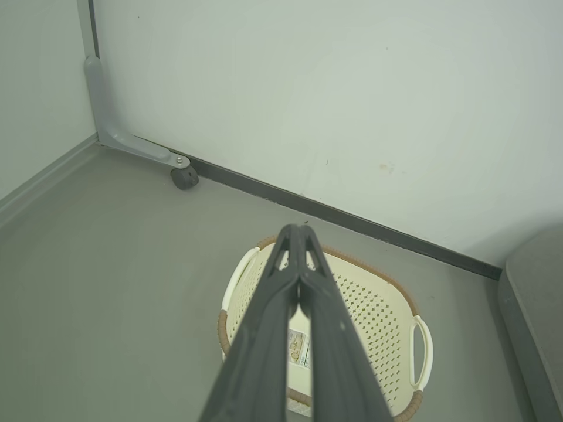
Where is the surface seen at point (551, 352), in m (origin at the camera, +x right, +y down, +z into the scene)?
(0.517, 0.271, 0.486)

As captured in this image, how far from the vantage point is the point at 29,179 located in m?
0.580

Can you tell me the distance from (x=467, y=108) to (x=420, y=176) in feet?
0.548

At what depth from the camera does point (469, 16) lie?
437mm

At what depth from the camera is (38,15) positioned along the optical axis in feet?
1.587

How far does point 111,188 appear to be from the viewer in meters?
0.705

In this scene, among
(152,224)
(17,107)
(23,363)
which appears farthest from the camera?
(152,224)

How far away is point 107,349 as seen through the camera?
18.14 inches

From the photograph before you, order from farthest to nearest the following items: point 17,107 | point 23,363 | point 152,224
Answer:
point 152,224 → point 17,107 → point 23,363

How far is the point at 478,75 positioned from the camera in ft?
1.583

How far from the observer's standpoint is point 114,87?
2.297ft

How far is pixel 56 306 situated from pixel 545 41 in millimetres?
922

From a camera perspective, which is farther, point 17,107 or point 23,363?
point 17,107

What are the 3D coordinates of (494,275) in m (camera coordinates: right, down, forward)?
(0.600, 0.182, 0.755)

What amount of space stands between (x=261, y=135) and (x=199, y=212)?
241mm

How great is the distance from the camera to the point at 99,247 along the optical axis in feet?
1.928

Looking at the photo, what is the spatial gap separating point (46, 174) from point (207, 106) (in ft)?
1.211

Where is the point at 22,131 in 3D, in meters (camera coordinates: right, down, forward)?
(-0.479, -0.148, 0.535)

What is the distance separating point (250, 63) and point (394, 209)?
0.472 metres

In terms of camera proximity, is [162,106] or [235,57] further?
[162,106]

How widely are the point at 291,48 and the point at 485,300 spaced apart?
77.6cm

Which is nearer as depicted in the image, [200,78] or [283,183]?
[200,78]

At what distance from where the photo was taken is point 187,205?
0.720m
